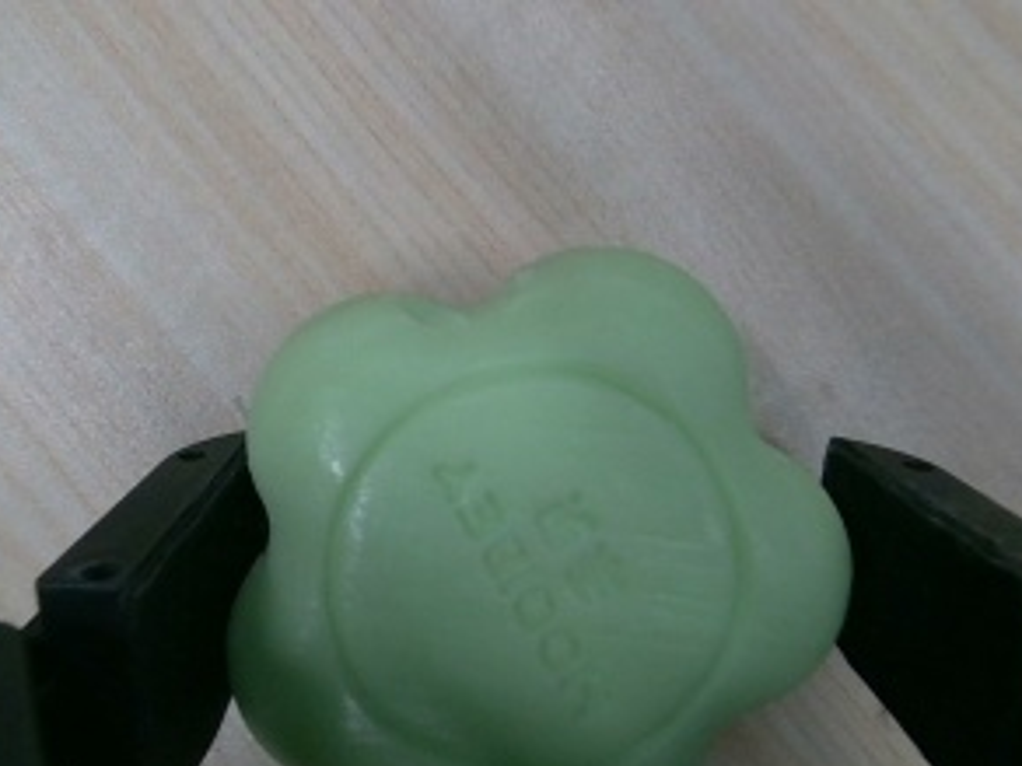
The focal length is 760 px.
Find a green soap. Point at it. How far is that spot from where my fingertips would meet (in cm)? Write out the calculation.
Where the fingertips would meet: pixel (524, 463), depth ≈ 11.2 cm
Green soap: pixel (544, 585), depth ≈ 6.2 cm
Ahead = object depth - fingertip depth = 6.2 - 11.2 = -5.0 cm
Right of the fingertips ≈ -0.2 cm
Down from the fingertips ≈ 0.7 cm
Distance = sqrt(ahead^2 + right^2 + down^2) = sqrt((-5.0)^2 + (-0.2)^2 + 0.7^2) = 5.1 cm
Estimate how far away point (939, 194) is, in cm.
10.5
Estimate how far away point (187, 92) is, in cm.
10.4
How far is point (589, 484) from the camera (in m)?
0.062
